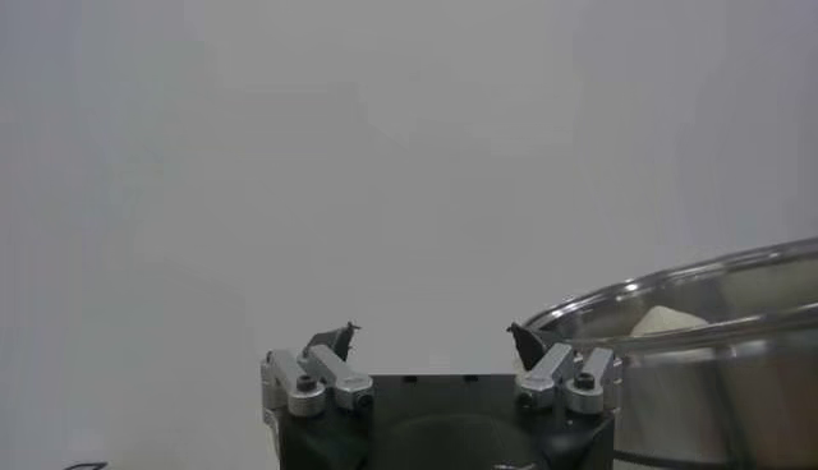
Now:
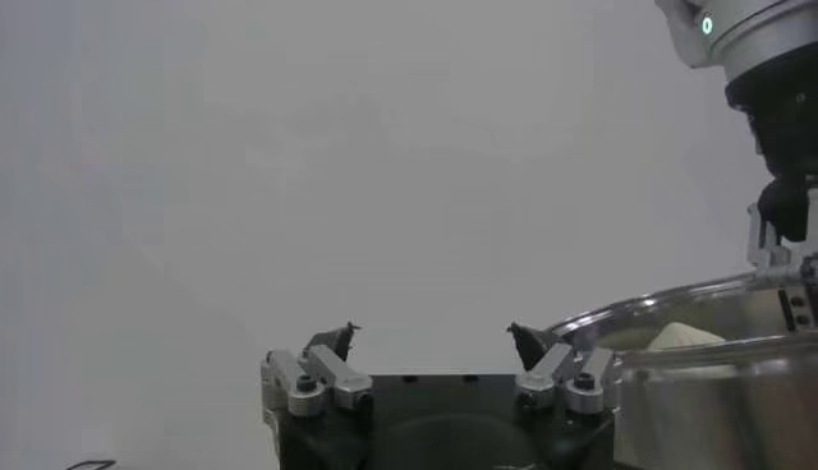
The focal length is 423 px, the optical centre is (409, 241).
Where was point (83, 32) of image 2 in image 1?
[46, 24]
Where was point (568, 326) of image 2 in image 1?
[552, 314]
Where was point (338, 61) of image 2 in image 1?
[315, 52]
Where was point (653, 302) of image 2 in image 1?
[636, 286]
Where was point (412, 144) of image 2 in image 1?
[393, 135]
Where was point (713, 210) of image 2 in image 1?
[693, 193]
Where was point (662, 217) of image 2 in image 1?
[644, 202]
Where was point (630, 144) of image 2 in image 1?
[611, 130]
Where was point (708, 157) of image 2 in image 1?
[688, 141]
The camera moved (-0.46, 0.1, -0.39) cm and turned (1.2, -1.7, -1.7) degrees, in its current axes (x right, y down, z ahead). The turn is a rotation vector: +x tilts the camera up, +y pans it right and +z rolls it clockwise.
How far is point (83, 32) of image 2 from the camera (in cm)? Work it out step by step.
Same point in image 1: (46, 24)
Lens distortion: small
With the camera's turn undone = (46, 24) rotated by (-1.2, 1.7, 1.7) degrees = (77, 30)
Shift in x = 77 - 83 = -6 px, too small to triangulate
Estimated depth ≈ 59.9 cm
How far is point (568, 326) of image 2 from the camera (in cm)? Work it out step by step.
Same point in image 1: (552, 314)
Lens distortion: small
With the camera's turn undone = (552, 314) rotated by (-1.2, 1.7, 1.7) degrees = (564, 328)
Shift in x = 564 - 568 = -4 px, too small to triangulate
Estimated depth ≈ 42.5 cm
